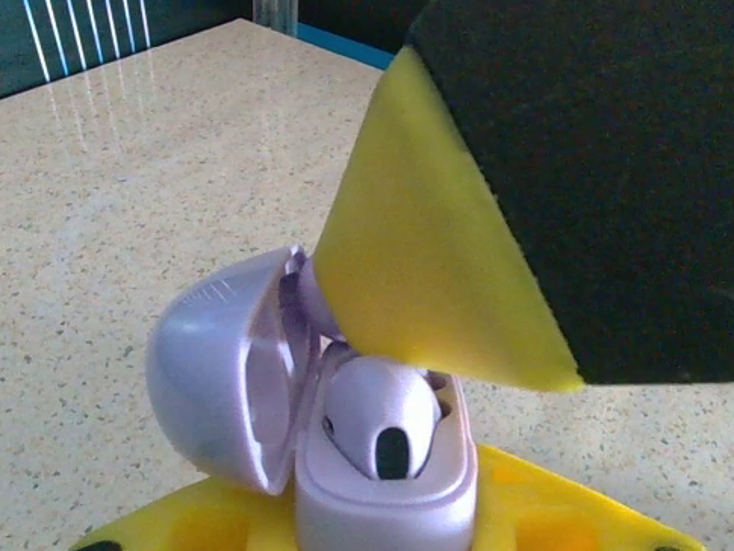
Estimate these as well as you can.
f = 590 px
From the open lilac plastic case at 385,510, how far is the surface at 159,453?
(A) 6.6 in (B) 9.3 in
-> B
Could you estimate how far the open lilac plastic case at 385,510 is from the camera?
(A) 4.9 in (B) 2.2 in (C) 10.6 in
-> B
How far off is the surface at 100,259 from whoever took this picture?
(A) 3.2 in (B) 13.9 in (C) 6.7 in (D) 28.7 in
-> B
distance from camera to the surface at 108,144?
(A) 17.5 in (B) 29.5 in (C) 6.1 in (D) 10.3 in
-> A
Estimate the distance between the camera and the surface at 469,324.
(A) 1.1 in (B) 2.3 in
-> B
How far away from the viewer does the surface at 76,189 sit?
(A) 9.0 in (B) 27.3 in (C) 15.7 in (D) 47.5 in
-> C
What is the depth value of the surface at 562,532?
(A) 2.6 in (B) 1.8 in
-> A
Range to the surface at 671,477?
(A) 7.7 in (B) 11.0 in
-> B
